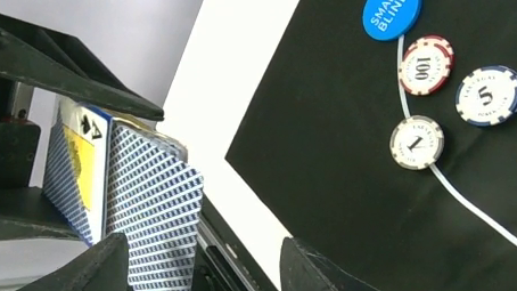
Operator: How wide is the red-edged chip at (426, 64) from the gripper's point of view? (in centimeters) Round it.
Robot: The span of the red-edged chip at (426, 64) from edge to edge is 4 cm.
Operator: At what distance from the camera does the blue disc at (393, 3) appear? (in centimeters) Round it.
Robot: Seen from the camera, the blue disc at (393, 3) lies at a depth of 37 cm.
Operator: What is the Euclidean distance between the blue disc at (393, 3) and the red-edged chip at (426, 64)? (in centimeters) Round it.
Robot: The 3D distance between the blue disc at (393, 3) and the red-edged chip at (426, 64) comes to 6 cm.
